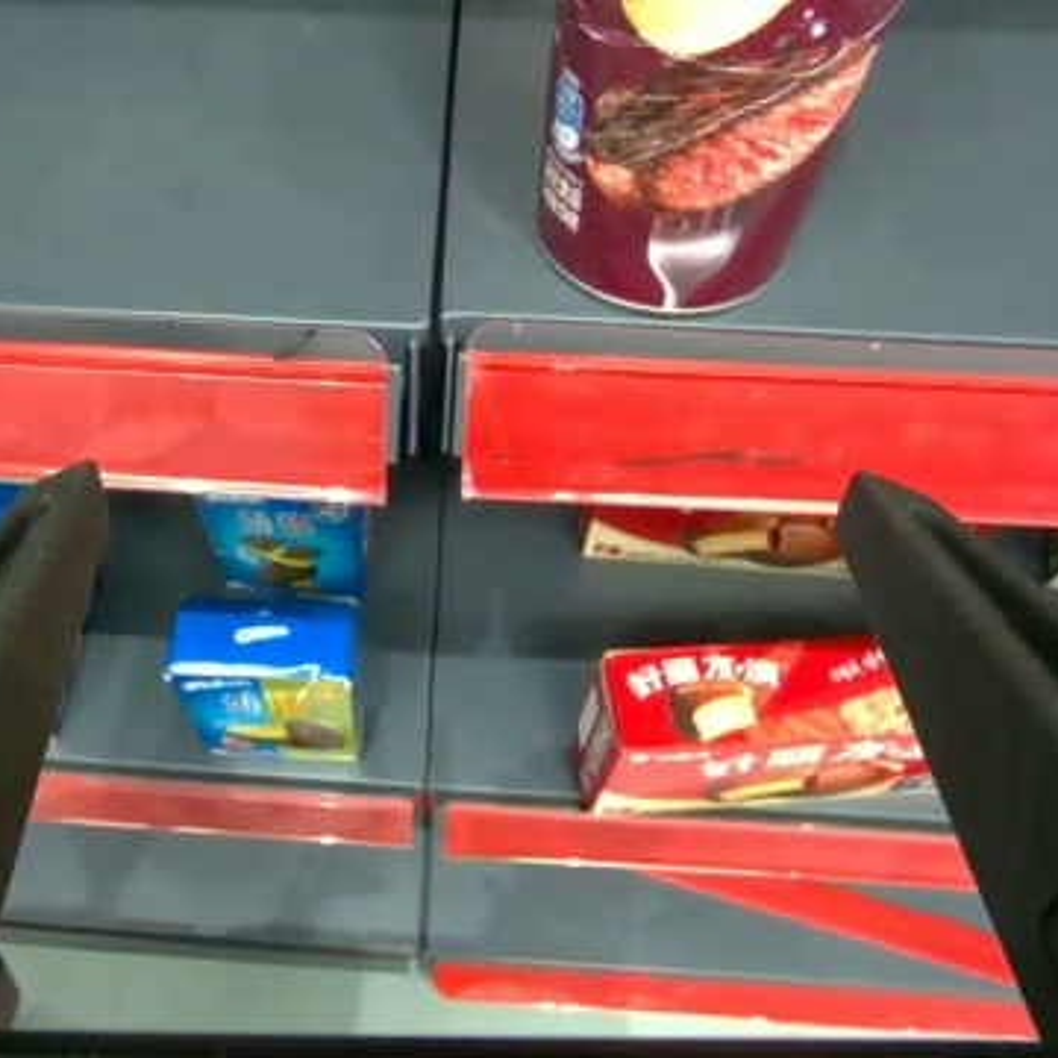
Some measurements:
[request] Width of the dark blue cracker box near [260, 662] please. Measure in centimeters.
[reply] 9.3 centimetres
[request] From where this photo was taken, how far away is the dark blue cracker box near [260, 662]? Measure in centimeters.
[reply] 47.2 centimetres
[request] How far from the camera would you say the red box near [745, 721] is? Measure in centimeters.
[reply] 47.6 centimetres
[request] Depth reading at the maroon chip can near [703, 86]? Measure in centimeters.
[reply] 18.4 centimetres
